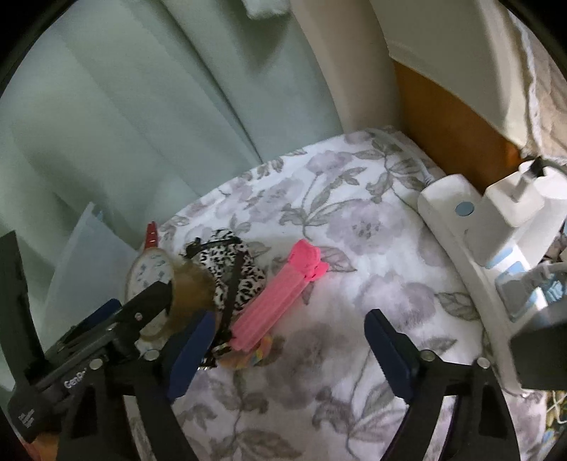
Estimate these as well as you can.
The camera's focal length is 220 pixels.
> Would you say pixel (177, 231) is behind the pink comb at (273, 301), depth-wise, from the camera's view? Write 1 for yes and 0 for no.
1
